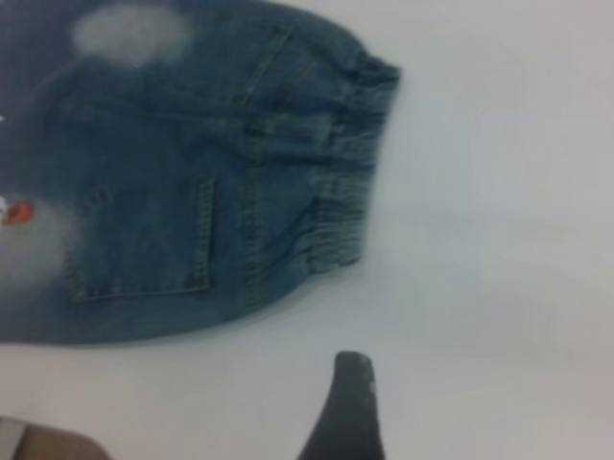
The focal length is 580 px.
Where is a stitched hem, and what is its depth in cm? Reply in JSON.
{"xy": [359, 126], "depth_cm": 52.4}
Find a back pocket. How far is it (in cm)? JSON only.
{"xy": [141, 243], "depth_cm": 50.5}
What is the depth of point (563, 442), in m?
0.38
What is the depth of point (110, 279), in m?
0.49
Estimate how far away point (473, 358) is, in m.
0.41
